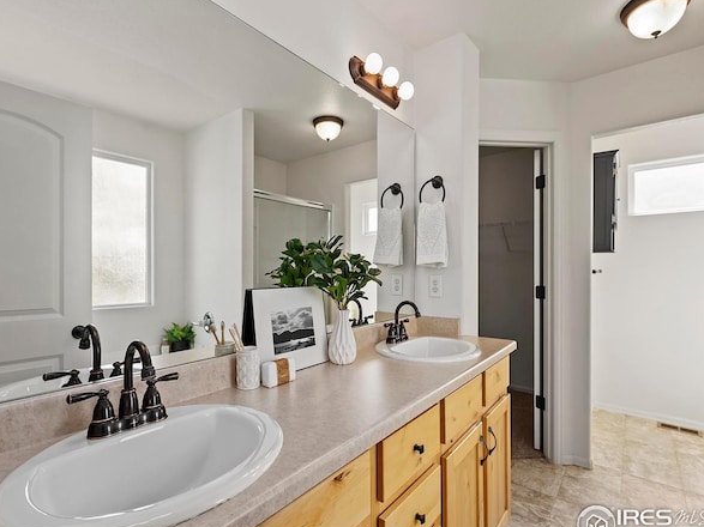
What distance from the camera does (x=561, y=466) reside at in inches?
97.8

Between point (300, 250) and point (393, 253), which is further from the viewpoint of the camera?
point (393, 253)

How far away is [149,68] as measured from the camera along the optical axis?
3.42 ft

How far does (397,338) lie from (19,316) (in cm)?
142

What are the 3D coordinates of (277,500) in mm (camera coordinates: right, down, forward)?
(-122, 386, 631)

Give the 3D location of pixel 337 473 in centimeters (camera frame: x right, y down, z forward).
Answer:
(-3, 43, 79)

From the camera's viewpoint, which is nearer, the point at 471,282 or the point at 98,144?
the point at 98,144

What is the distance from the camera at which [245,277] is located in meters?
1.27

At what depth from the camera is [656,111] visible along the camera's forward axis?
2313mm

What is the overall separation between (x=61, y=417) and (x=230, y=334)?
47 centimetres

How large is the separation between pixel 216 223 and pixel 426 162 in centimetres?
136

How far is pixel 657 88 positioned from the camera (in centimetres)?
231

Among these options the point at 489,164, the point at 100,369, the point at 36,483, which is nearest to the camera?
the point at 36,483

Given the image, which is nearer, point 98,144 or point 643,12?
point 98,144

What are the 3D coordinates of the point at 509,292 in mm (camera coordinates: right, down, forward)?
(1554, 292, 3919)

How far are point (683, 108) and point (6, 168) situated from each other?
301cm

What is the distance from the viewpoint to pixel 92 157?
3.04 feet

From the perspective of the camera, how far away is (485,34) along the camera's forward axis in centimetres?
206

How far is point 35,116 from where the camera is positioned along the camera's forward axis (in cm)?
84

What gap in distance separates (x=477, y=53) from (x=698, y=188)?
82.5 inches

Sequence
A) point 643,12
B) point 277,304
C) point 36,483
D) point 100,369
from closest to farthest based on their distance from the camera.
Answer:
point 36,483, point 100,369, point 277,304, point 643,12

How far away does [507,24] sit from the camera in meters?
1.98

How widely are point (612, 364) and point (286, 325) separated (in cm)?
312
